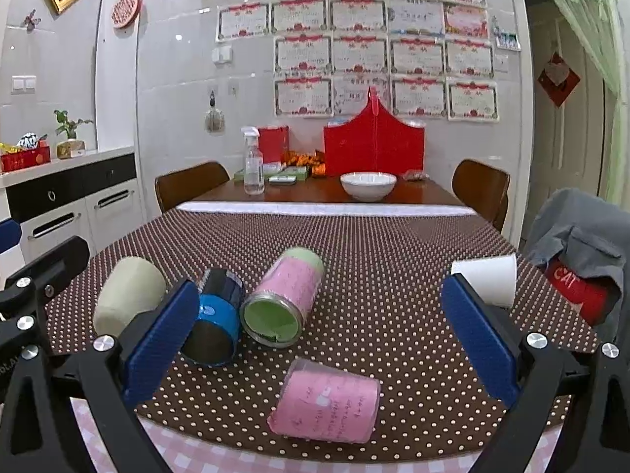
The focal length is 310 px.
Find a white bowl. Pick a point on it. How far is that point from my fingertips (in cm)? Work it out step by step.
Where the fingertips would meet: pixel (322, 277), depth ≈ 12.9 cm
White bowl: pixel (366, 187), depth ≈ 84.0 cm
Ahead = object depth - fingertip depth = 84.0 - 12.9 = 71.1 cm
Right of the fingertips ≈ 12.8 cm
Down from the fingertips ≈ -5.2 cm
Total distance = sqrt(ahead^2 + right^2 + down^2) = sqrt(71.1^2 + 12.8^2 + (-5.2)^2) = 72.4 cm
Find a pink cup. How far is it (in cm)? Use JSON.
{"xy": [325, 403], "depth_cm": 17.3}
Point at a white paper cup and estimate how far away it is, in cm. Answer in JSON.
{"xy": [492, 276], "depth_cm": 32.4}
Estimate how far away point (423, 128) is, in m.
1.164
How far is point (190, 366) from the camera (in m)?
0.258
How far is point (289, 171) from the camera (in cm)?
123.2
